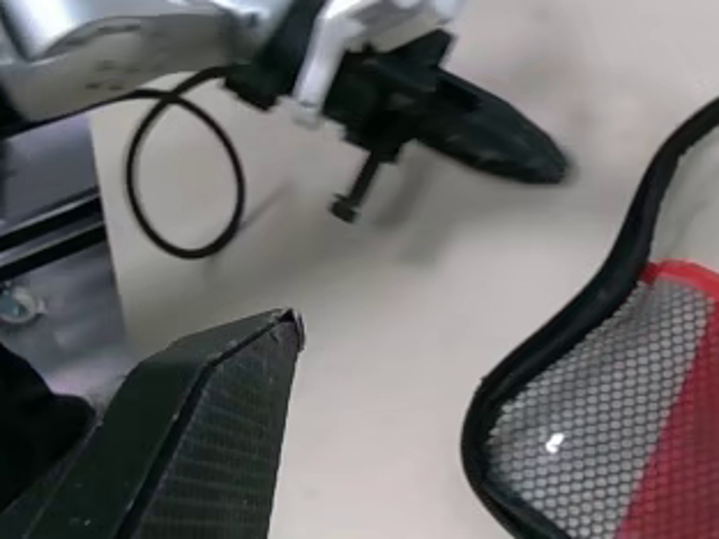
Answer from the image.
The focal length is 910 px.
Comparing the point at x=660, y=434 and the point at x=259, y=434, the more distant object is the point at x=660, y=434.
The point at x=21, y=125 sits 382 mm from the camera.
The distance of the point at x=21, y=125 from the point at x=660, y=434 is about 273 mm.
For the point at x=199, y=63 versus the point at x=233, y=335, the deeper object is the point at x=199, y=63.
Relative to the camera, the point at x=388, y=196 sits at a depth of 442 mm.
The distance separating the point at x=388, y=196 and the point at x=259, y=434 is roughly 354 mm.
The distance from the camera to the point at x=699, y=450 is 284 mm.
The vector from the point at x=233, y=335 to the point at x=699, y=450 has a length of 232 mm.
